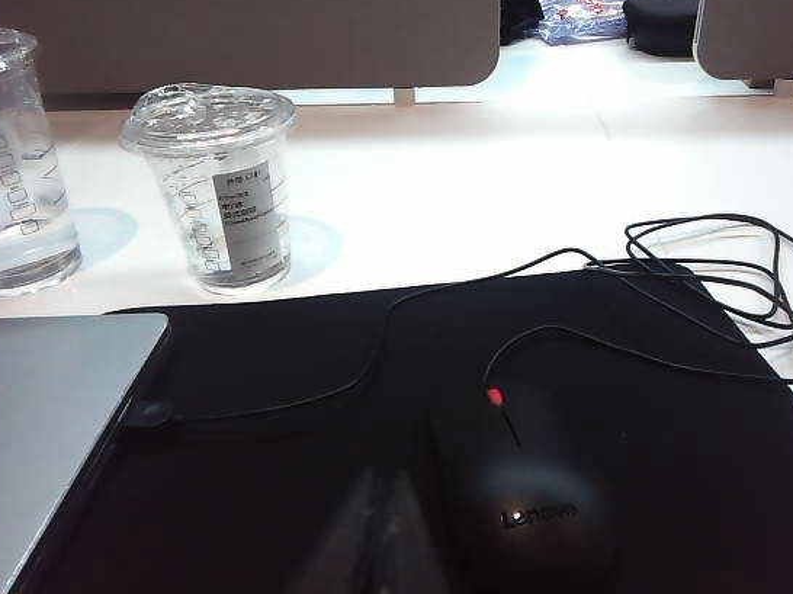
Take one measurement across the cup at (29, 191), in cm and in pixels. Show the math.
True size ≈ 15.4 cm
Edge pixels: (29, 35), (29, 292)
Apparent size = 292 - 35 = 257 px
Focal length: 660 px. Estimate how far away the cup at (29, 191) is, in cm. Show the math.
Distance = focal length × true size / apparent size = 660 × 15.4 / 257 = 39.5 cm
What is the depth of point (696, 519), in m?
0.255
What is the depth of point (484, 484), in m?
0.239
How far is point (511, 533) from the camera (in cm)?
22.4
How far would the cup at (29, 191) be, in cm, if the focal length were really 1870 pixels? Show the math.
Distance = focal length × true size / apparent size = 1870 × 15.4 / 257 = 112.1 cm
